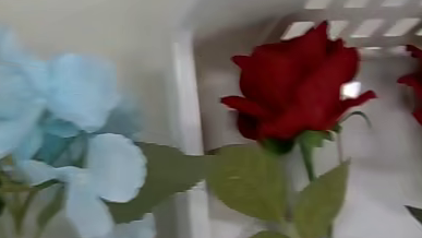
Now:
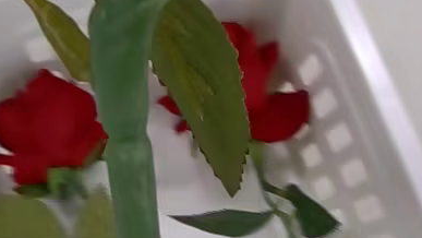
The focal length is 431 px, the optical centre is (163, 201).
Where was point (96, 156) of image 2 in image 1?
[335, 126]
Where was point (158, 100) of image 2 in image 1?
[392, 78]
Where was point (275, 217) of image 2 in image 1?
out of view
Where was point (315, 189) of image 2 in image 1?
out of view
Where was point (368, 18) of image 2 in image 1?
out of view
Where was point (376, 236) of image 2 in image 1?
out of view
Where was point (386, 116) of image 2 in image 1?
out of view
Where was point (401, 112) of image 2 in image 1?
out of view
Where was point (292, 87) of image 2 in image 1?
out of view
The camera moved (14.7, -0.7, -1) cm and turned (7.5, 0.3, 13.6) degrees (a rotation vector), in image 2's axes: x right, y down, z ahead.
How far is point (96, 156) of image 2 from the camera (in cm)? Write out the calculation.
In image 1: (335, 126)
Lens distortion: small
Corrected for the turn = (335, 126) rotated by (-7.5, -0.3, -13.6) degrees = (314, 146)
Disparity in x = 314 - 96 = 218 px
Pixels from centre = 314 - 163 = 151 px
Depth = (focal length · move right - pixels from centre · move ahead) / disparity = (431 · 14.7 - 151 · (-1)) / 218 = (6335.7 - (-151)) / 218 = 6486.7 / 218 = 29.8 cm
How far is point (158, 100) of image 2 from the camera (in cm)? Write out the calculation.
In image 1: (392, 78)
Lens distortion: small
Corrected for the turn = (392, 78) rotated by (-7.5, -0.3, -13.6) degrees = (354, 89)
Disparity in x = 354 - 158 = 196 px
Pixels from centre = 354 - 163 = 191 px
Depth = (focal length · move right - pixels from centre · move ahead) / disparity = (431 · 14.7 - 191 · (-1)) / 196 = (6335.7 - (-191)) / 196 = 6526.7 / 196 = 33.3 cm
